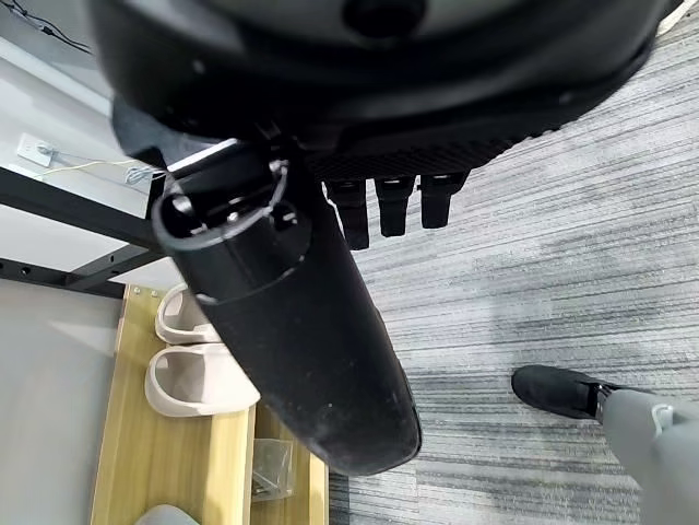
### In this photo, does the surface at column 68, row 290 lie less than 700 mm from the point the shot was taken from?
yes

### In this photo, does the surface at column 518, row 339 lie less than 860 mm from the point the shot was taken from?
yes

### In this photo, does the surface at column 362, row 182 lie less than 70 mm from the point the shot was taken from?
no

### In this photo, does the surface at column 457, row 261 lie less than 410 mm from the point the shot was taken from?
no

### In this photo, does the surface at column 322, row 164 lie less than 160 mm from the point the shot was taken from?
yes

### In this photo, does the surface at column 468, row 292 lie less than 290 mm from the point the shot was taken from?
no

